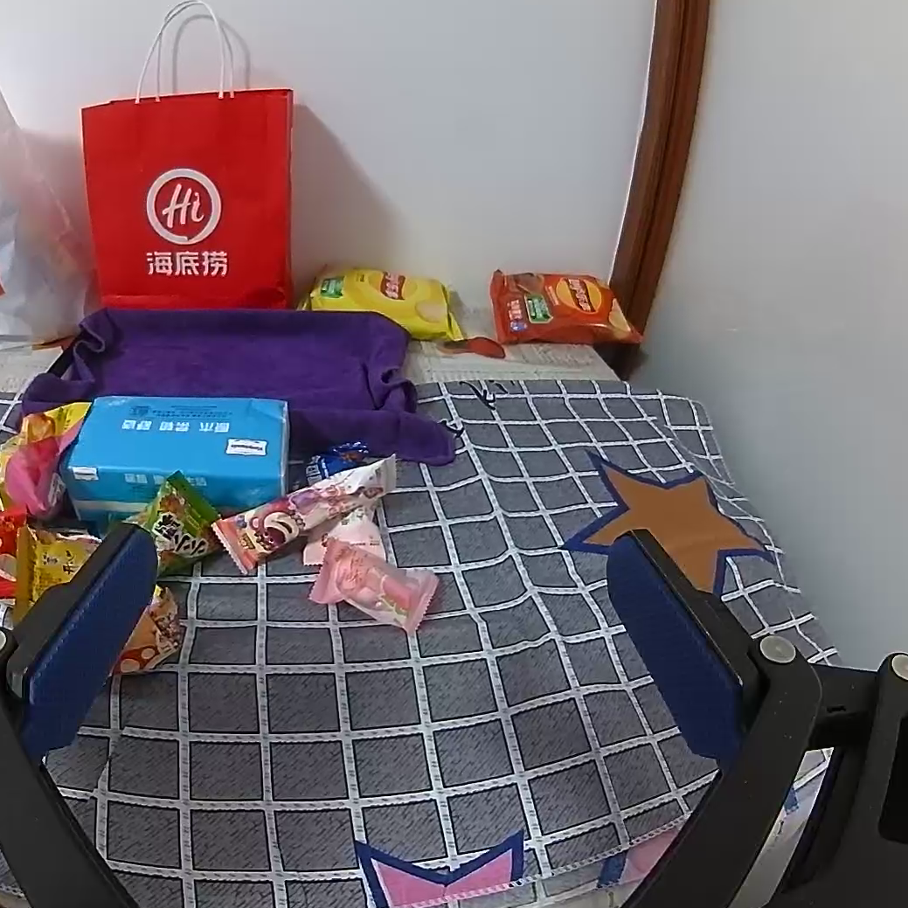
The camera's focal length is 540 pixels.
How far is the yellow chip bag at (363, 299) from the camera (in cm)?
64.1
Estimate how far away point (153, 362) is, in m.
0.535
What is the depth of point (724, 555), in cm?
33.4
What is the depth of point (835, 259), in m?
0.359
